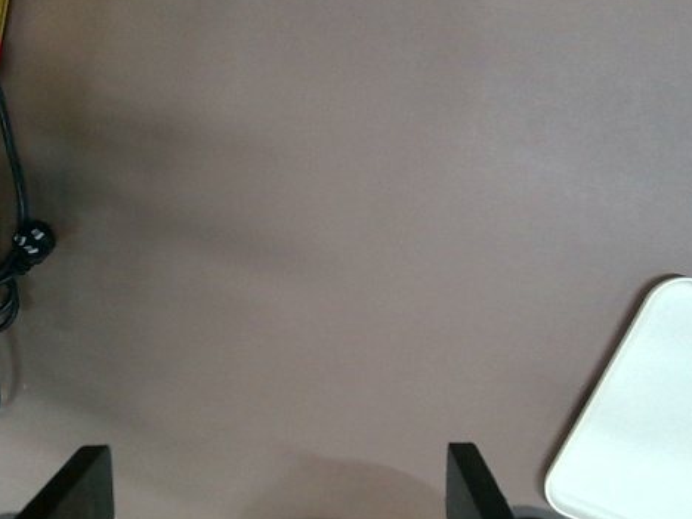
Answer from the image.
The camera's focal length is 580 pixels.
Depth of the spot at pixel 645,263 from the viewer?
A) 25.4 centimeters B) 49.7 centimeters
B

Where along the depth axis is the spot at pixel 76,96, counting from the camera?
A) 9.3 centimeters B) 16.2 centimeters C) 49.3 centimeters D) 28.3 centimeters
C

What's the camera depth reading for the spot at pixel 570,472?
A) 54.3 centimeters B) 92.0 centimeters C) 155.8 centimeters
A

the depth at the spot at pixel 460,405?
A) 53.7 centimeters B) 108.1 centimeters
A

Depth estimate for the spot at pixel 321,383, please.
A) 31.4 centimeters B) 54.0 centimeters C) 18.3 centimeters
B

